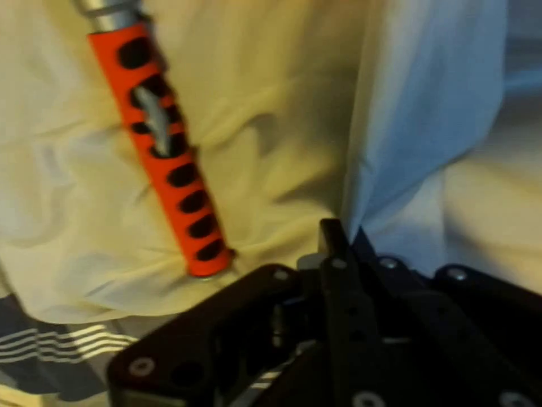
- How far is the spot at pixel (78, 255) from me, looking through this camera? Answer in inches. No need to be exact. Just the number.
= 15
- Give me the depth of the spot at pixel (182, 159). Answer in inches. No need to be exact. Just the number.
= 10
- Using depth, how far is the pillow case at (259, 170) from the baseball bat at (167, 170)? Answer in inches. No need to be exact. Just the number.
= 2
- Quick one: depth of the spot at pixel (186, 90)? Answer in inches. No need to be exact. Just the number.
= 10
